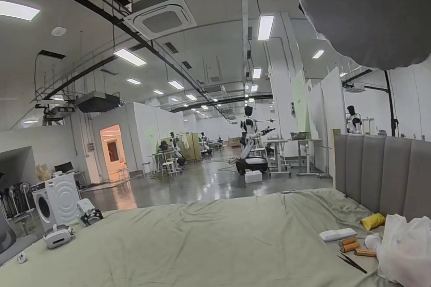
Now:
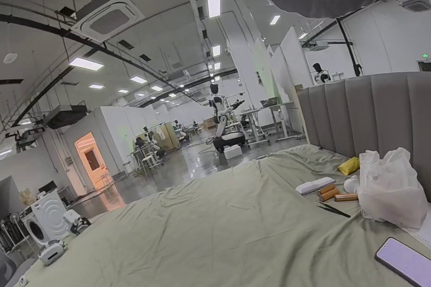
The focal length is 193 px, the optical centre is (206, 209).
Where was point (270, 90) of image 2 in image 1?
[302, 123]
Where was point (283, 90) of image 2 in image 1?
[314, 126]
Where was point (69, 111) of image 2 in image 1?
[102, 98]
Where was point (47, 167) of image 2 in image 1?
[68, 148]
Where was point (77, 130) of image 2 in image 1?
[105, 119]
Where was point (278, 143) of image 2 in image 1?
[299, 177]
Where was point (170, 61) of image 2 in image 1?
[209, 73]
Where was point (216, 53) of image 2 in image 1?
[255, 76]
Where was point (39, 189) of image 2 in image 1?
[55, 167]
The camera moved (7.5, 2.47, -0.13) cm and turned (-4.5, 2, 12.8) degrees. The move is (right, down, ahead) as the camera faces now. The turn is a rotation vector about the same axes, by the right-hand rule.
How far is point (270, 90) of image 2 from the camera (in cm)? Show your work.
Same point in image 1: (302, 123)
Lens distortion: too large to triangulate
Estimated depth ≈ 337.3 cm
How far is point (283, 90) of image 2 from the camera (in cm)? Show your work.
Same point in image 1: (314, 126)
Lens distortion: too large to triangulate
Estimated depth ≈ 311.5 cm
